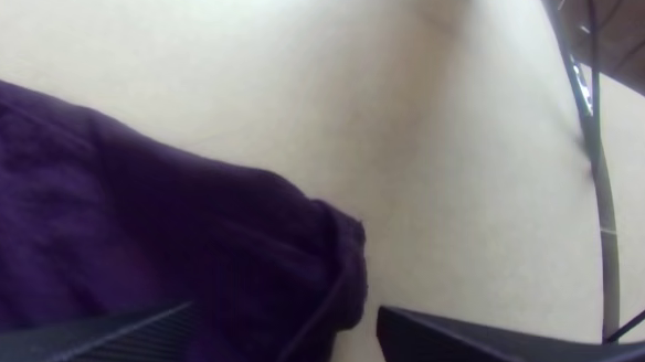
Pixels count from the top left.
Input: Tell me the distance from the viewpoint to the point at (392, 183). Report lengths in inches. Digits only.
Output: 6.3
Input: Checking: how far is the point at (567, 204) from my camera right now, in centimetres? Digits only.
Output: 17.3
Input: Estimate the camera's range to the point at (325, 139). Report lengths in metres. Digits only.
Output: 0.160
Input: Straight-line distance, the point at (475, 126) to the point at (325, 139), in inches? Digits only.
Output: 3.0
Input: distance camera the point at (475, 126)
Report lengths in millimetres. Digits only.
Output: 175
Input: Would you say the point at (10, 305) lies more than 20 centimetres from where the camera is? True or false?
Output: False
